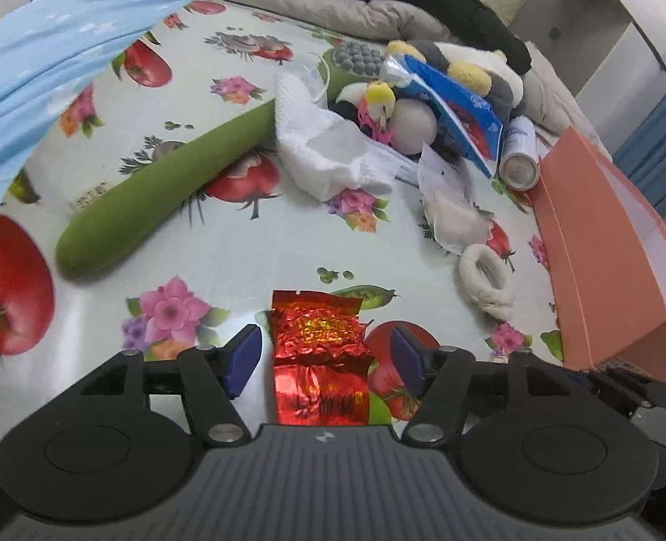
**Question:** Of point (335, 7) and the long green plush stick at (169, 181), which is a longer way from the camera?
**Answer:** point (335, 7)

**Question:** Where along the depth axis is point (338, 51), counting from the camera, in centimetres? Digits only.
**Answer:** 35.2

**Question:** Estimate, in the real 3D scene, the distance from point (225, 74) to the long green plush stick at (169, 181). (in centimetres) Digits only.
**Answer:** 20.5

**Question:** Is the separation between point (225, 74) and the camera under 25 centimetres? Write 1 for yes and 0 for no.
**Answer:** 0

